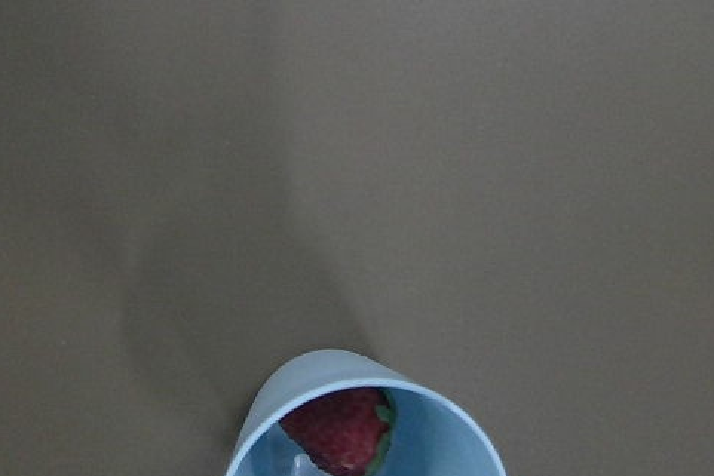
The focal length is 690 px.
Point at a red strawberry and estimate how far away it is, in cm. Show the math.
Location: (343, 426)
Edge pixels: (307, 454), (394, 411)
Span in pixels = √((394 - 307)² + (454 - 411)²) = 97 px
True span ≈ 3.1 cm
Depth = focal length · true span / span in pixels = 690 · 3.1 / 97 = 22.1 cm
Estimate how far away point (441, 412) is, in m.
0.190
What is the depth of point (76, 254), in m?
0.243
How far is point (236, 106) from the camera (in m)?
0.254
